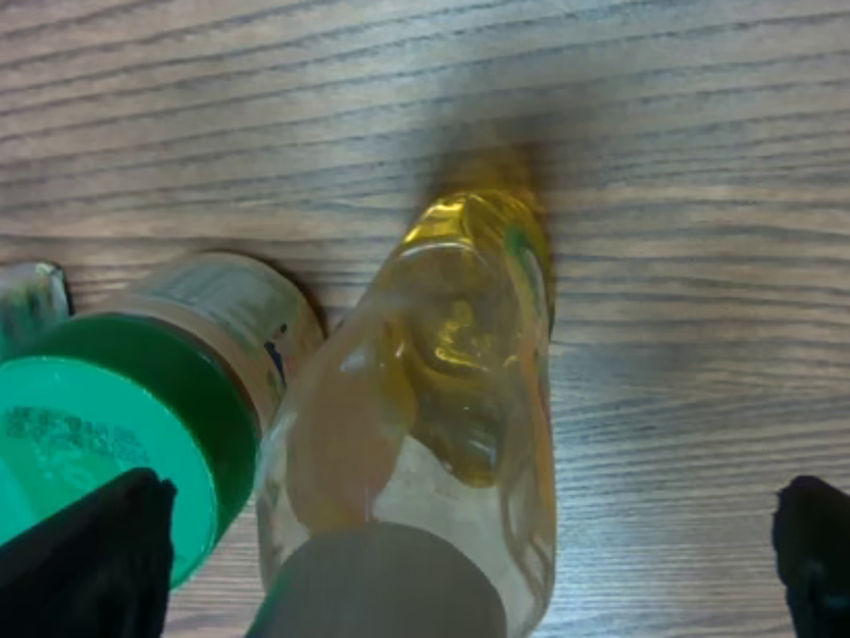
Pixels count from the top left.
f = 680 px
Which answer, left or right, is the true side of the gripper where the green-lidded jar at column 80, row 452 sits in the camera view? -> Left.
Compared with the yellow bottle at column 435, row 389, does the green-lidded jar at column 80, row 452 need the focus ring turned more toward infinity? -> Yes.
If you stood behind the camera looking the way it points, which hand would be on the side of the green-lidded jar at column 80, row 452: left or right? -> Left.
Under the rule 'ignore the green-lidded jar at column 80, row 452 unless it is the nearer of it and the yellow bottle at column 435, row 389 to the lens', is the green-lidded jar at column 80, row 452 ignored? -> Yes.
